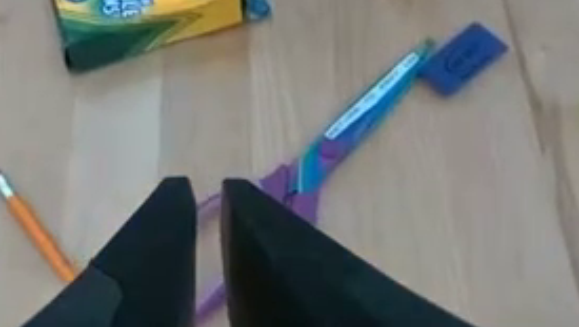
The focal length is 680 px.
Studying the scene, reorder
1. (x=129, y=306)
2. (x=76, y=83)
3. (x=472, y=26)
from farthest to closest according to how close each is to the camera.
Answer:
(x=472, y=26) > (x=76, y=83) > (x=129, y=306)

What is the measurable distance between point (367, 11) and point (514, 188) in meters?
0.117

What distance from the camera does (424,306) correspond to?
0.072 m

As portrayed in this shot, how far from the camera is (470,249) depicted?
32.7 cm

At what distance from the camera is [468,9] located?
385 mm

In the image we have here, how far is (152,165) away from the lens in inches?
13.09

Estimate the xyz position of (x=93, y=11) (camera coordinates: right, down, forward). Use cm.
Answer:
(-10.1, -7.8, 33.8)

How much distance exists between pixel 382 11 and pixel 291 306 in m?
0.327

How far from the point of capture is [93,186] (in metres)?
0.325

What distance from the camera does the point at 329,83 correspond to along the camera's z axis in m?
0.359

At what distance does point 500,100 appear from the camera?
36.1 cm

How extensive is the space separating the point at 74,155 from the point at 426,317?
0.948 ft

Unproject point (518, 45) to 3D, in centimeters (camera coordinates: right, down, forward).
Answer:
(11.5, -6.2, 37.7)

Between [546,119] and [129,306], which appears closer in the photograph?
[129,306]

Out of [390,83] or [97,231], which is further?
[390,83]

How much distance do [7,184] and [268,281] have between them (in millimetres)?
273

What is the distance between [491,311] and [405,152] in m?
0.078

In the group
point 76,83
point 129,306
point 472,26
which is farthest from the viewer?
point 472,26

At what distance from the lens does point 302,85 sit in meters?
0.357

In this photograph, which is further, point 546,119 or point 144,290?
point 546,119

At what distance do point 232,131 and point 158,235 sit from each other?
0.860 ft

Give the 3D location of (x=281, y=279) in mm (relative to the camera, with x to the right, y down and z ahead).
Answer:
(-1, 12, 76)

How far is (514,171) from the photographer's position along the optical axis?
0.345 meters
